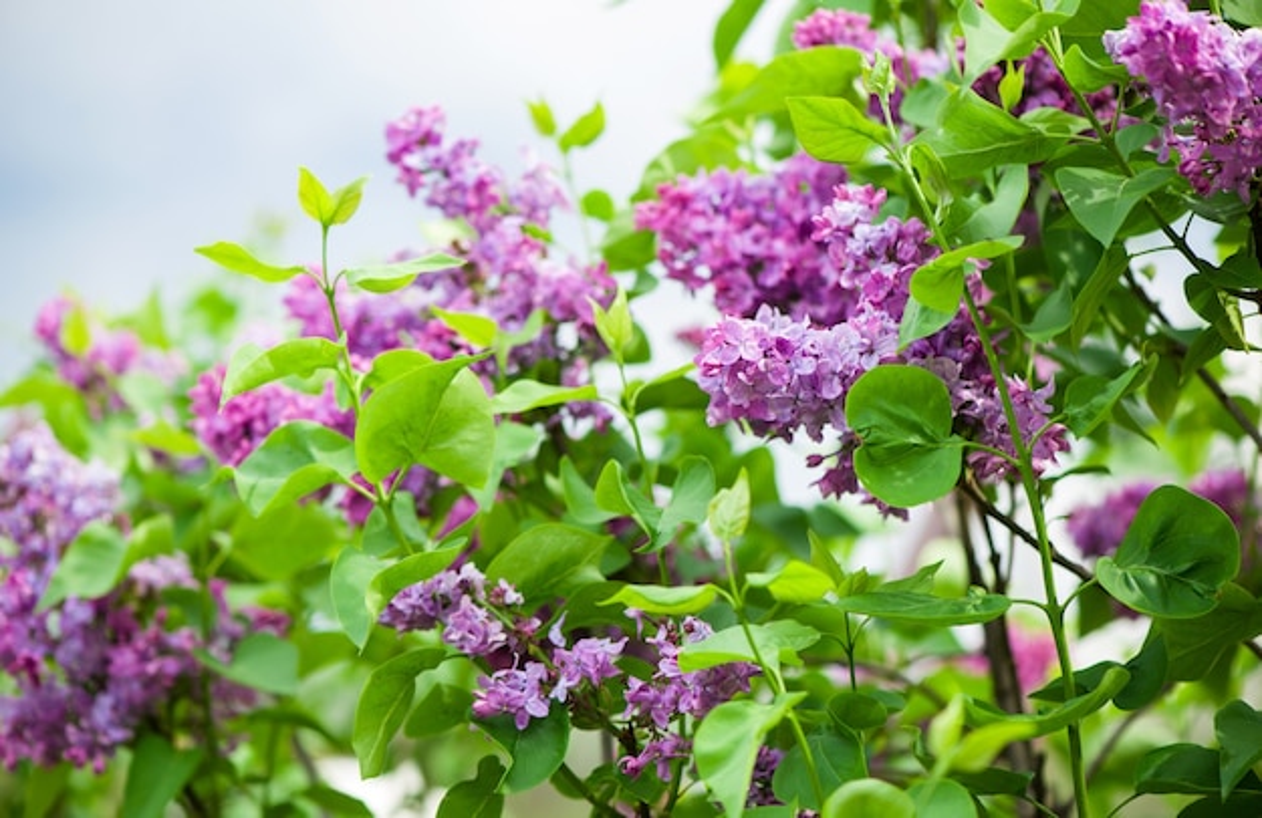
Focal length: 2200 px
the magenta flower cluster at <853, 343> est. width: 11.1 cm
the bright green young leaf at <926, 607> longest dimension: 6.5 cm
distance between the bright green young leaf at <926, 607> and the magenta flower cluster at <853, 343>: 10.9 cm
